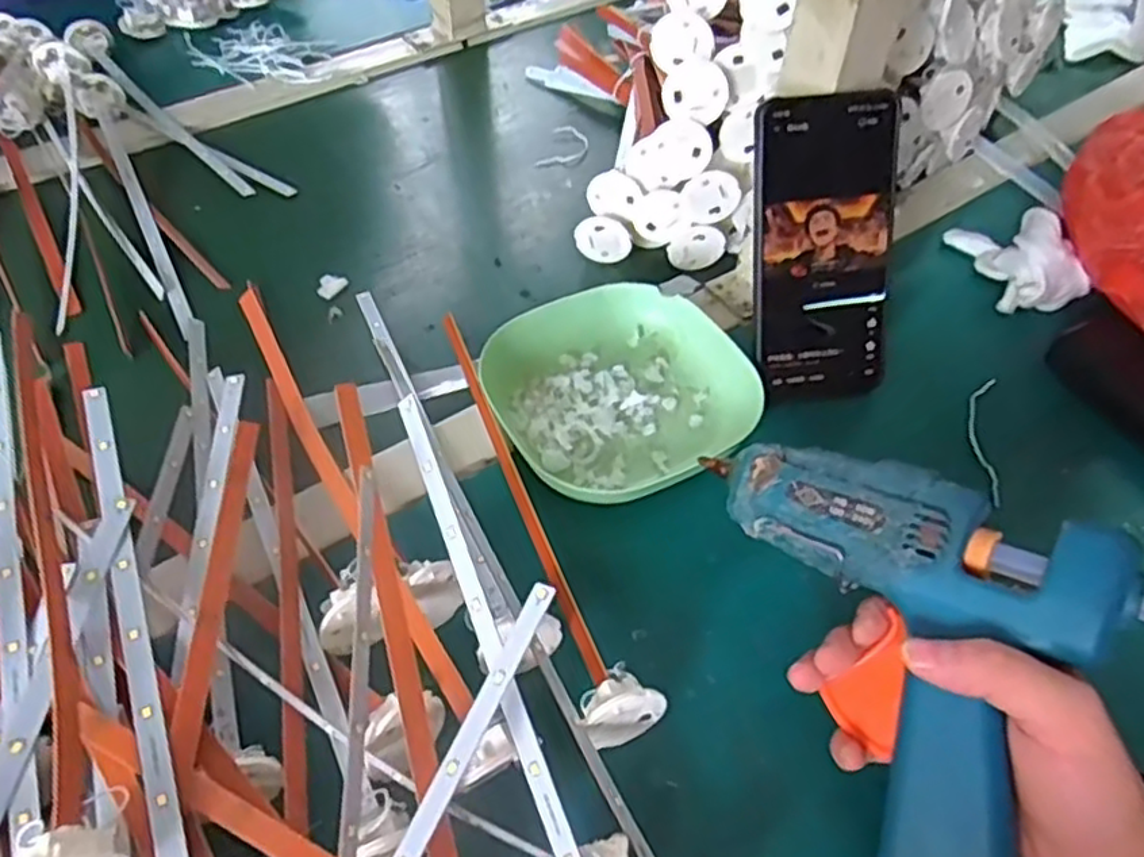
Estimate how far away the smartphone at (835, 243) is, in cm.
44.2
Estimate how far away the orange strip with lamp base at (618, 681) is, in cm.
41.8
